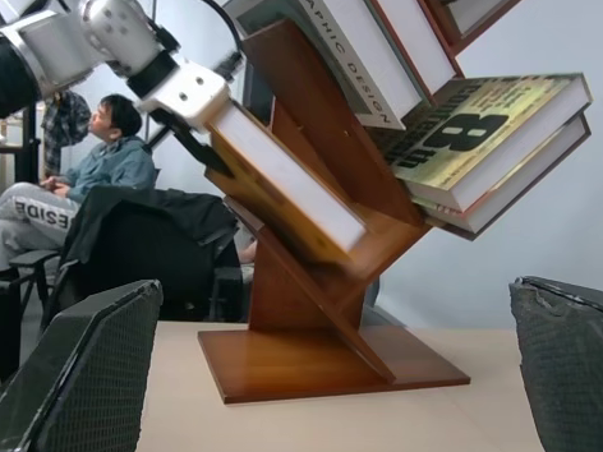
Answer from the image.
(1) What distance separates the book at <289, 179> from the camera, in mm? Roughly is fine. Write numbers in words.
Solution: four hundred thirty-nine millimetres
(2) What is the true 3D distance from the spot at <104, 7> to the spot at <351, 379>, in mm? Roughly is fine. Write numbers in words.
Solution: four hundred seventeen millimetres
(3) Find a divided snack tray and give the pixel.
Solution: not in frame
